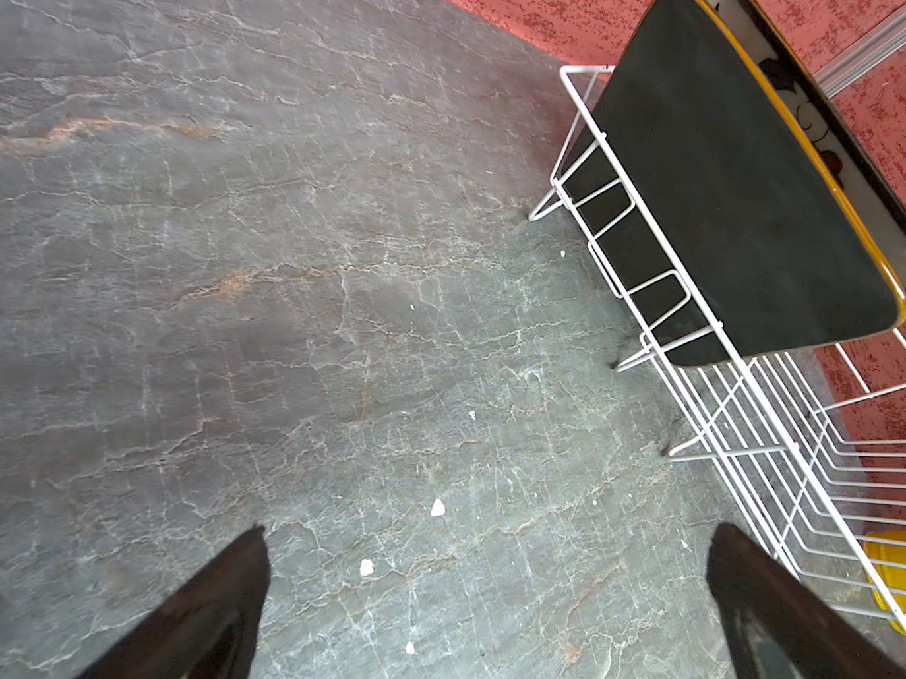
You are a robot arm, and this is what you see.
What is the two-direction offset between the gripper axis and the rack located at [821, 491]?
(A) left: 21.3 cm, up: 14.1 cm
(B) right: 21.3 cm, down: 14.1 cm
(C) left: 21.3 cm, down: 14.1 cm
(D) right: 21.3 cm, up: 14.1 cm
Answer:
(B)
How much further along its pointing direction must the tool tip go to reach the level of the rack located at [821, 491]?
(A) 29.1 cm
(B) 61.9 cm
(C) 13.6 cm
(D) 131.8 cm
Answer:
(C)
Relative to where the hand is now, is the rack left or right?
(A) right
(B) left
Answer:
(A)
